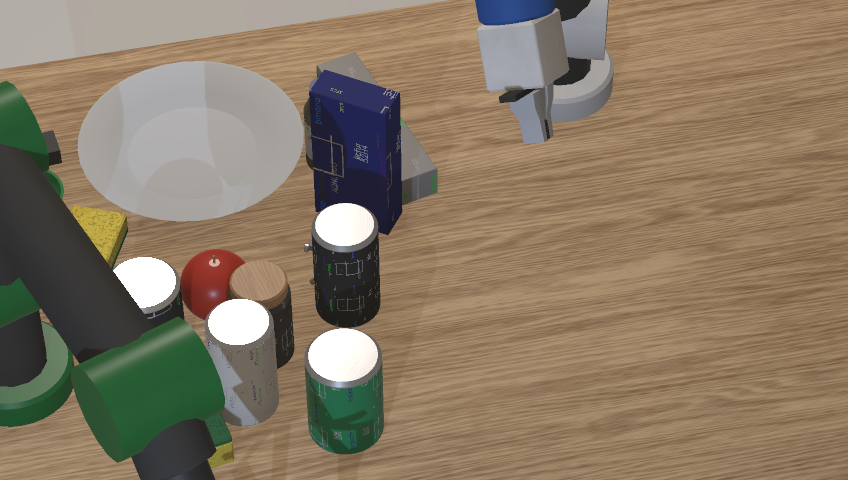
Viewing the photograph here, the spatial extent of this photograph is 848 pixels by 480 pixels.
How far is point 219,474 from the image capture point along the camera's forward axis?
2537 mm

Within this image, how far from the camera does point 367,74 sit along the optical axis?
9.377 feet

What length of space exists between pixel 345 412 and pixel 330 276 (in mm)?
166

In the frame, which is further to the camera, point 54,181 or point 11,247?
point 54,181

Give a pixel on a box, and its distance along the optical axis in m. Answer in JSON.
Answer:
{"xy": [356, 146], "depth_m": 2.669}

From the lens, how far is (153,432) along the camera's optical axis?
7.176 feet

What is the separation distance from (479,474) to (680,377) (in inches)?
9.23

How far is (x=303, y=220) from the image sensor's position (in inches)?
108.79

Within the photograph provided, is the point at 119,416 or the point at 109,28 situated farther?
the point at 109,28

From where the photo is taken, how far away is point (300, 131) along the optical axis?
2.818 meters

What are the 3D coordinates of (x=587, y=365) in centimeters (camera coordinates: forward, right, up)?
(262.7, 16.3, -12.5)

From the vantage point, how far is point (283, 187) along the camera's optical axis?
110.07 inches

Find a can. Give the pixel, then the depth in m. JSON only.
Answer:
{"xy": [346, 265], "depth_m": 2.587}

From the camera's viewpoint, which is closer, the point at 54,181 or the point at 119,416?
the point at 119,416

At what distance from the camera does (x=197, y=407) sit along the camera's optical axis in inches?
86.66

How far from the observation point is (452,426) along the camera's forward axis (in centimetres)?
257.5

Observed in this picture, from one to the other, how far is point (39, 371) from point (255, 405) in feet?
0.710

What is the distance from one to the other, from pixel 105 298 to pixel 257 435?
0.381 m

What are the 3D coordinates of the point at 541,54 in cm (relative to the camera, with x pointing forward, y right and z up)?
(233.7, 10.4, 16.5)
